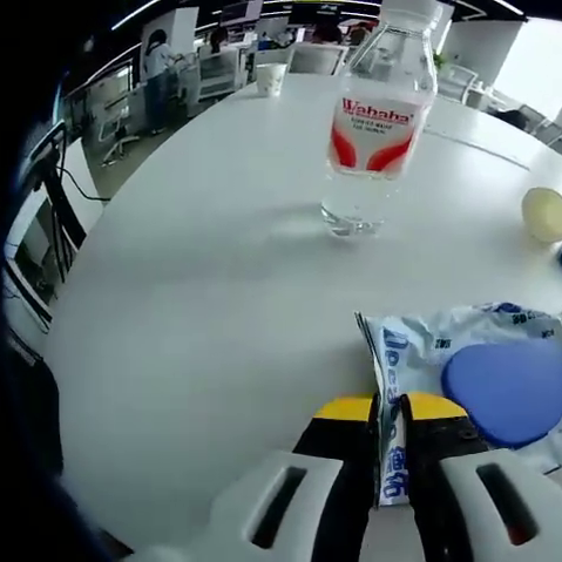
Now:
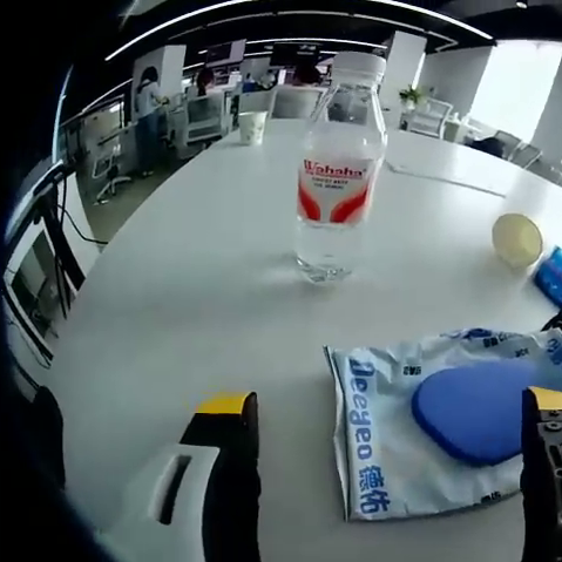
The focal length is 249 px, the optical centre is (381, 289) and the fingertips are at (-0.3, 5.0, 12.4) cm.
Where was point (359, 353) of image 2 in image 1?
[392, 323]
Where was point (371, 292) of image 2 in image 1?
[397, 252]
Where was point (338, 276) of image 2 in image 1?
[364, 231]
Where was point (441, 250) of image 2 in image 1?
[468, 216]
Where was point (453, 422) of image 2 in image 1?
[481, 402]
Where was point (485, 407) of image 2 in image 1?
[512, 388]
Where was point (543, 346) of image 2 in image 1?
out of view
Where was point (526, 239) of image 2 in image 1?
[555, 216]
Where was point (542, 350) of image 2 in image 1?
out of view
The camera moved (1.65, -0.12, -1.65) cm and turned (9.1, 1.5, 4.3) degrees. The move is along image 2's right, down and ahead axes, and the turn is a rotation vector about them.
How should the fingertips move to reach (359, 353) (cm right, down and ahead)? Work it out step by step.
In image 1: (392, 323)
Lens distortion: small
With the camera's turn undone = (392, 323) rotated by (-9.1, -1.5, -4.3) degrees = (390, 364)
Shift in x = 390 - 359 = 31 px
Pixels from centre = 390 - 381 = 9 px
Depth = (focal length * move right - pixels from centre * move ahead) / shift = (249 * 1.65 - 9 * (-1.65)) / 31 = (410.85 - (-14.85)) / 31 = 425.7 / 31 = 13.7 cm
Right of the camera = (x - centre x) * depth / focal length = (359 - 381) * 13.7 / 249 = -1.2 cm
Down from the camera = (y - centre y) * depth / focal length = (353 - 289) * 13.7 / 249 = 3.5 cm
From the fingertips = (right, down, depth) - fingertips = (-1.2, 3.5, 13.7) - (-0.3, 5.0, 12.4) = (-0.9, -1.5, 1.3) cm
Between the fingers? maybe
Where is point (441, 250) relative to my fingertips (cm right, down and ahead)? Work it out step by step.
In image 1: (468, 216)
Lens distortion: too large to triangulate
Estimated depth ≈ 28.3 cm
Right of the camera ≈ 7.1 cm
Down from the camera ≈ -4.6 cm
From the fingertips = (right, down, depth) - fingertips = (7.1, -4.6, 28.3) - (-0.3, 5.0, 12.4) = (7.4, -9.6, 15.9) cm
Between the fingers? no
